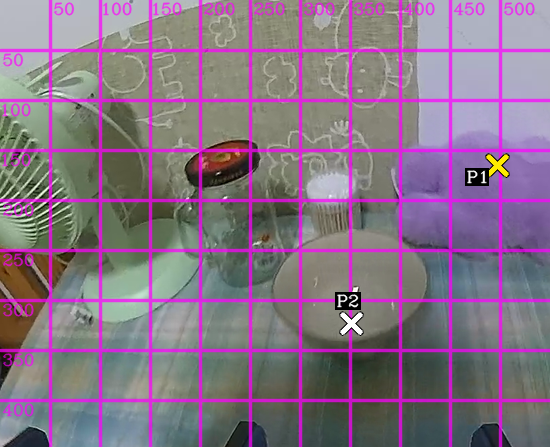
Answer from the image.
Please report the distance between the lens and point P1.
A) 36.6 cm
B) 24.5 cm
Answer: A
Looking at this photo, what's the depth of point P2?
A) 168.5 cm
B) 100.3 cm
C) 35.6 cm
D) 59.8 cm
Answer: C
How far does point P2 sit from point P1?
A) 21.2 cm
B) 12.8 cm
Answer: A
